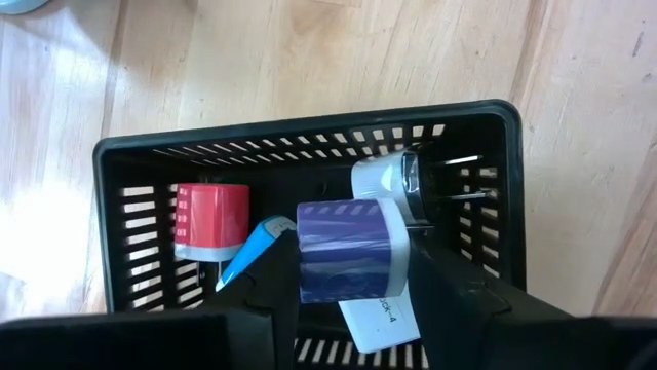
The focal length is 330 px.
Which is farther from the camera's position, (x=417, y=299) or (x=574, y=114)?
(x=574, y=114)

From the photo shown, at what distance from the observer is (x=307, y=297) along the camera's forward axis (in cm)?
9.1

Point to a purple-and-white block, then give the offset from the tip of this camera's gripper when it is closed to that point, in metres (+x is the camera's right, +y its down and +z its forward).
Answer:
(352, 253), offset (-0.004, -0.001, -0.019)

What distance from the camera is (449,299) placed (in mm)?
73

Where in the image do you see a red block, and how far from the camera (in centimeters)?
(210, 220), 14.1 centimeters

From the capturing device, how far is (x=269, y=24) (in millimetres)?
163

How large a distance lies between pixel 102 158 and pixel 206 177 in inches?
2.11

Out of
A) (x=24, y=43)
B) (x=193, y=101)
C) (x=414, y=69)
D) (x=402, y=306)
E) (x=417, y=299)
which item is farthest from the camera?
(x=24, y=43)

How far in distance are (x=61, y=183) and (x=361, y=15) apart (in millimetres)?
198

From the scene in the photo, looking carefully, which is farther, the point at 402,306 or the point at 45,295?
the point at 45,295

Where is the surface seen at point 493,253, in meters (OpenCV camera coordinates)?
(0.057, 0.023, 0.117)

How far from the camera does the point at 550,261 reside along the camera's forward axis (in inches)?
5.67

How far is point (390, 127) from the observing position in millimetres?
107

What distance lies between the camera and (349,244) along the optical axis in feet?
0.298

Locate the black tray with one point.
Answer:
(307,134)

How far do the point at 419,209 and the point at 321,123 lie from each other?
0.044 meters

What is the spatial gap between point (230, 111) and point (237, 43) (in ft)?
0.112

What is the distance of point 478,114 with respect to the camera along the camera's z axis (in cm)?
9.6

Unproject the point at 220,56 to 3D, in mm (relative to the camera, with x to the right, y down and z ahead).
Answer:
(-57, -68, 170)

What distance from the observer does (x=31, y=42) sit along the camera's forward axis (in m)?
0.197

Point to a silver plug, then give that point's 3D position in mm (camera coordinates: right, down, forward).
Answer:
[395, 179], at (22, -3, 117)
